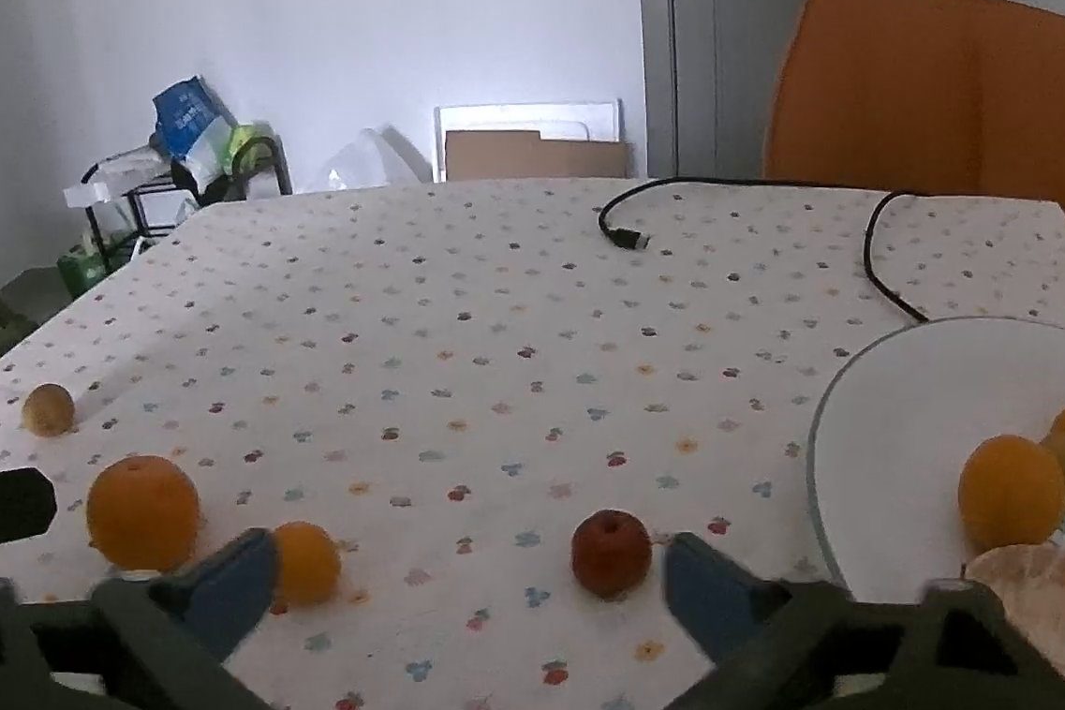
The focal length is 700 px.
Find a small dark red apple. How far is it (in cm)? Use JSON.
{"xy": [613, 545], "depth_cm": 19.0}
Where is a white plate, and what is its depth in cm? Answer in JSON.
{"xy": [909, 409], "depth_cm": 20.6}
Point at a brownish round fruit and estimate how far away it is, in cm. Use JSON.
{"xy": [144, 520], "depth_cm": 20.7}
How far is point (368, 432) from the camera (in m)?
0.277
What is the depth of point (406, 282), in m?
0.384
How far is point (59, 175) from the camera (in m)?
2.092
